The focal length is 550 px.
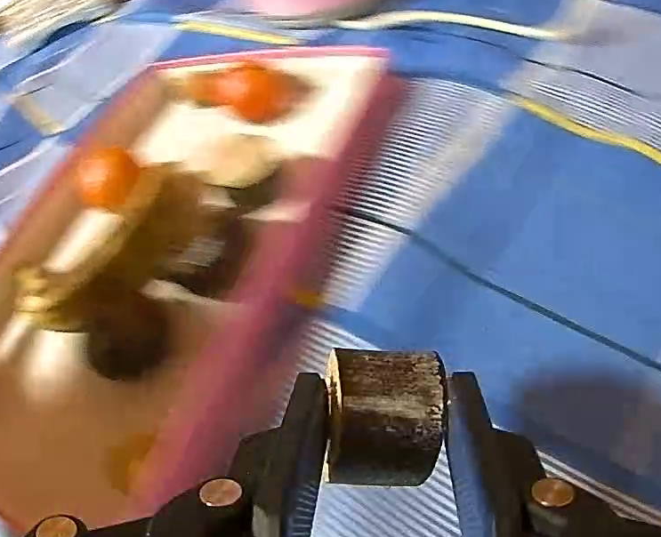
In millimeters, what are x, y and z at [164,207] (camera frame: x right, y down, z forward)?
(-87, -31, 276)

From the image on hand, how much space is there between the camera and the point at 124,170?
29.6 centimetres

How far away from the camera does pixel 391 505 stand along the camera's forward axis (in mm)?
173

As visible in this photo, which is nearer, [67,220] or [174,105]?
[67,220]

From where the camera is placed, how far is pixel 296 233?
0.772 feet

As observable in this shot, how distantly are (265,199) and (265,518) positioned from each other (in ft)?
0.691

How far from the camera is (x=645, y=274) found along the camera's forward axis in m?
0.201

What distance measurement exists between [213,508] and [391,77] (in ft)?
0.941

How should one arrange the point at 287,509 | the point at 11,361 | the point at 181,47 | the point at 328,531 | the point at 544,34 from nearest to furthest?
the point at 287,509, the point at 328,531, the point at 11,361, the point at 544,34, the point at 181,47

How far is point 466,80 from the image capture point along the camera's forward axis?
0.965ft

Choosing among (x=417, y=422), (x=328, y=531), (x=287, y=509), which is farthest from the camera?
(x=328, y=531)

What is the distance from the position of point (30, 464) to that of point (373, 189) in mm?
213

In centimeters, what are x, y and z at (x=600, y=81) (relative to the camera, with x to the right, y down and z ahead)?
(15.5, -10.8, 27.4)

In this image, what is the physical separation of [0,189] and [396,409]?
16.07 inches

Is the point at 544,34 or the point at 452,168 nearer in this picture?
the point at 452,168

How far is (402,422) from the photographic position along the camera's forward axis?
113 millimetres

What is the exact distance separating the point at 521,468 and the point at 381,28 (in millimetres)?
344

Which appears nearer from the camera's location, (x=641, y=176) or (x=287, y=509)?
(x=287, y=509)

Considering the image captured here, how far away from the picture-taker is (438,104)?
0.936 feet

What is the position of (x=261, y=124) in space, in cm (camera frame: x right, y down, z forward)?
(-4.4, -8.8, 32.7)

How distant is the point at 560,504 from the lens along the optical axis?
7.3 cm

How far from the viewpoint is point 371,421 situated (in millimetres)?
114

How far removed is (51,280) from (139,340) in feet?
0.249
